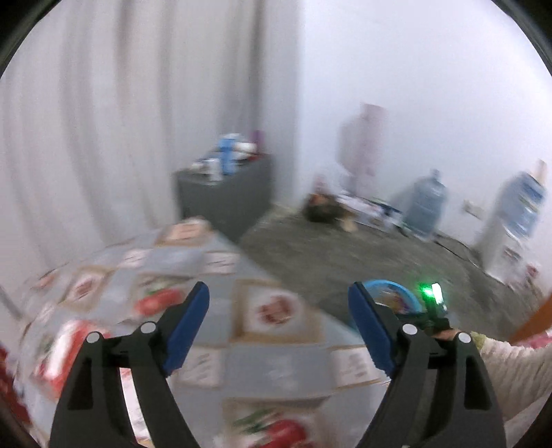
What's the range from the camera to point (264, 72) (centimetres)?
109.3 centimetres
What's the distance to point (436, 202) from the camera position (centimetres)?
105.2 centimetres
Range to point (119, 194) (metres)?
0.792 metres
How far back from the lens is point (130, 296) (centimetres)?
30.3 centimetres
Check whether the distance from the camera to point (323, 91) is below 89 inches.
yes
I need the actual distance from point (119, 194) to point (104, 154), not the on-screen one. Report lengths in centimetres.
21.0 centimetres
